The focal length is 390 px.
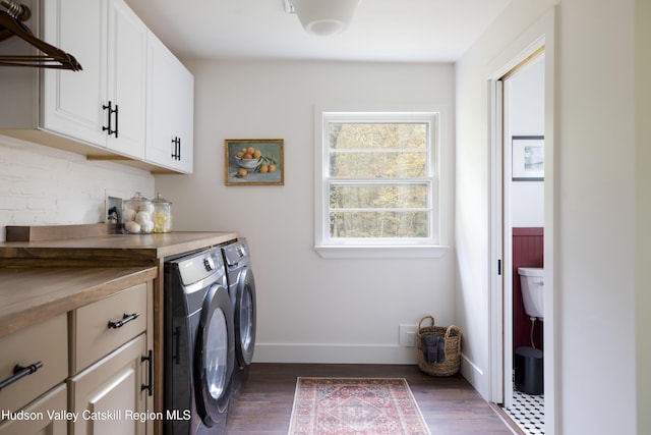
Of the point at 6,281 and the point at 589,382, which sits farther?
the point at 589,382

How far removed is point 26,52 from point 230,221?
175cm

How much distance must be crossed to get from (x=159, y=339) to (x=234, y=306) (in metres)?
0.69

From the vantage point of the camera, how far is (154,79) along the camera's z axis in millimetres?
2223

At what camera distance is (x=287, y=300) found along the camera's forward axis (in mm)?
2979

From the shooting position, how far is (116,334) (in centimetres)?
114

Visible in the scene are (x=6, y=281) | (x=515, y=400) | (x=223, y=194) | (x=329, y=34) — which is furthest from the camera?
(x=223, y=194)

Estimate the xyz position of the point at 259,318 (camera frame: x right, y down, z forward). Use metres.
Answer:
(-0.50, 0.77, 2.98)

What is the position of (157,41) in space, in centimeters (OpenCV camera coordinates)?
(-97, -101, 224)

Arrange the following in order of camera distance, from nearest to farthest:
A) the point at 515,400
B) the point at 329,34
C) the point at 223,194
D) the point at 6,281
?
the point at 6,281 → the point at 329,34 → the point at 515,400 → the point at 223,194

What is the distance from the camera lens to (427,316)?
9.56 feet

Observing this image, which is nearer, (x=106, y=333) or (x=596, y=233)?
(x=106, y=333)

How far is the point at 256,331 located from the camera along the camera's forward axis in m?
2.99

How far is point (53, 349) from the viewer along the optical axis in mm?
881

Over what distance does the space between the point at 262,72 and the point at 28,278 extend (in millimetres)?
2268

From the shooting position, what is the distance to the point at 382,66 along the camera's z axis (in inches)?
117

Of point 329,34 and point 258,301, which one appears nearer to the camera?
point 329,34

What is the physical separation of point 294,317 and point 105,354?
196cm

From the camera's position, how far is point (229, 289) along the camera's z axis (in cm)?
197

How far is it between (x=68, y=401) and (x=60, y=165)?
1.42 meters

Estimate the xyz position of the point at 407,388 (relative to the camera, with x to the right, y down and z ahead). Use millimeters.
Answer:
(536, 1118, 2559)

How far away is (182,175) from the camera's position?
9.75 ft

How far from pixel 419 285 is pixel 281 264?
3.50ft
